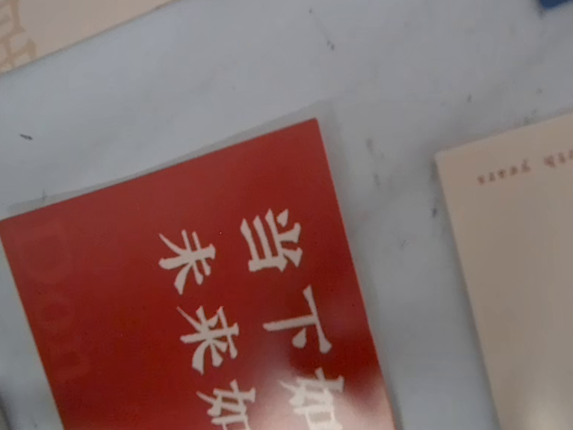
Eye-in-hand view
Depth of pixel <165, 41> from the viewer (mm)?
Around 123 mm.
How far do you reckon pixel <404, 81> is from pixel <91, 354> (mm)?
roughly 106 mm
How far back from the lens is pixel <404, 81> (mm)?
Around 106 mm.
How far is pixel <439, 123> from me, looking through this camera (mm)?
Maybe 105 mm.
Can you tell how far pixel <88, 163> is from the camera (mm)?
I'd say 134 mm.
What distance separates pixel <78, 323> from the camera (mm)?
About 140 mm from the camera.
